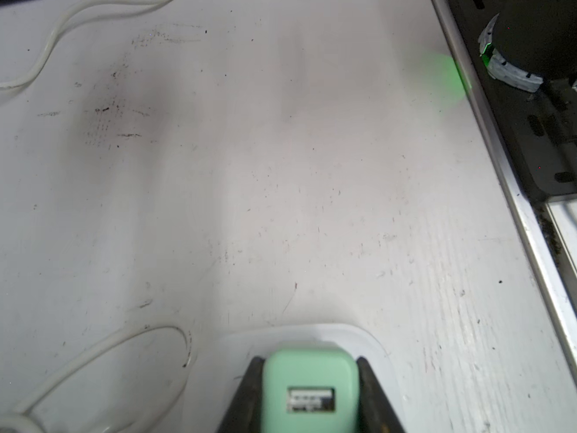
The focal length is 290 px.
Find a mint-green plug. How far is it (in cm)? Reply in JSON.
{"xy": [308, 404], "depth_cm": 7.4}
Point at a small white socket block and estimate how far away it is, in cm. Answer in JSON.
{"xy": [371, 345], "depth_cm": 15.8}
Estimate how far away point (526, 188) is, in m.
0.179
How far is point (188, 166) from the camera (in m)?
0.216
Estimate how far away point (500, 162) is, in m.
0.189
